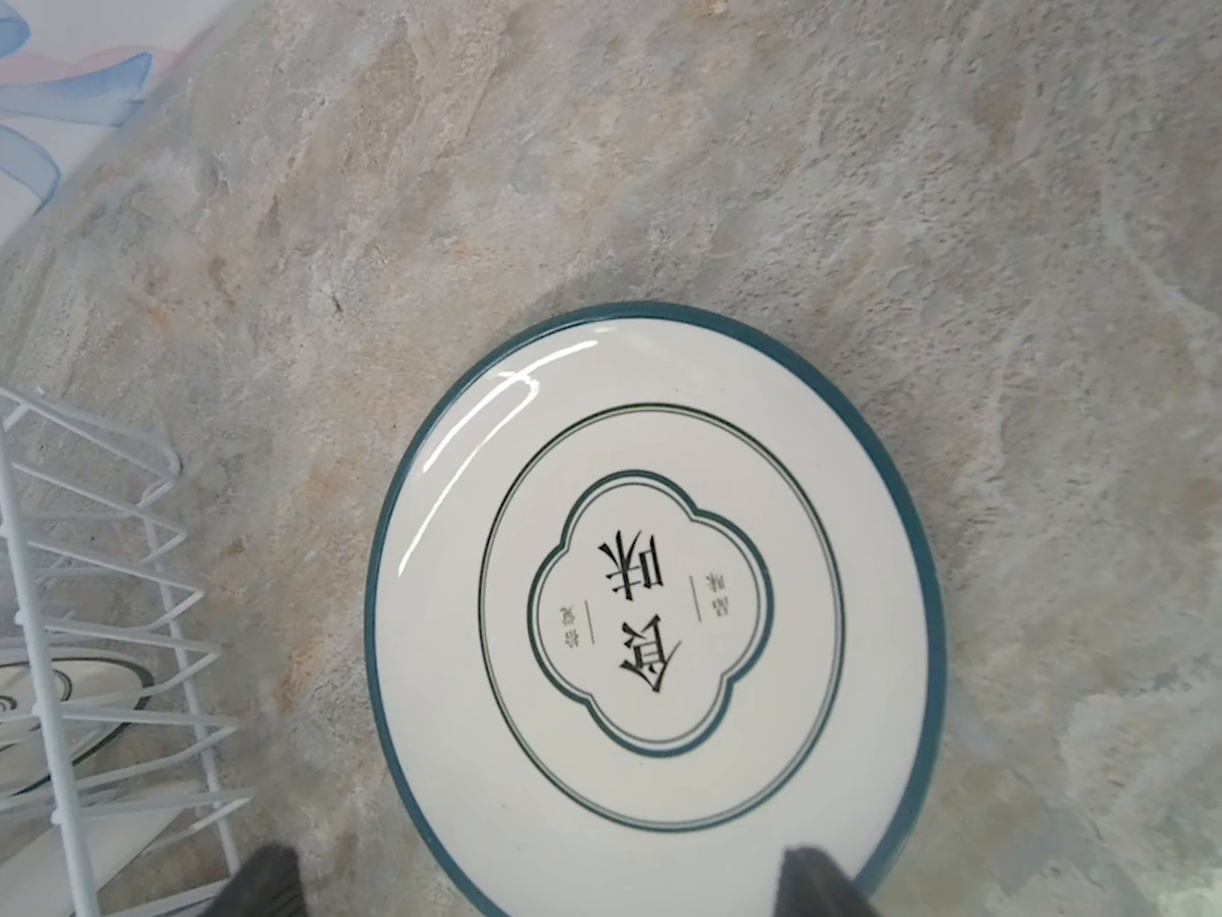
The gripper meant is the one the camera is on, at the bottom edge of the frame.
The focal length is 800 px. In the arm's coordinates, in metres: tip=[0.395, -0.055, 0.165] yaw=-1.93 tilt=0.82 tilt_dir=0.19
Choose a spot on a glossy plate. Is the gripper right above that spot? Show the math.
Glossy plate: at (657, 594)
Where the gripper would land: (786, 733)
Gap right in the picture: about -0.036 m
Gap up in the picture: about 0.036 m
Picture right, in the arm's axes = (cos(yaw), sin(yaw)) = (cos(-1.93), sin(-1.93)) = (-0.352, -0.936)
Picture up, in the arm's axes = (-sin(yaw), cos(yaw)) = (0.936, -0.352)
Move = gap right * picture right + gap up * picture up = -0.036 * (-0.352, -0.936) + 0.036 * (0.936, -0.352) = (0.046, 0.021) m
New position = tip + move = (0.395, -0.055) + (0.046, 0.021) = (0.441, -0.034) m
Distance to move = sqrt(0.046^2 + 0.021^2) = 0.051 m
Lined up (within 0.02 m)? 0.051 >= 0.02, so no
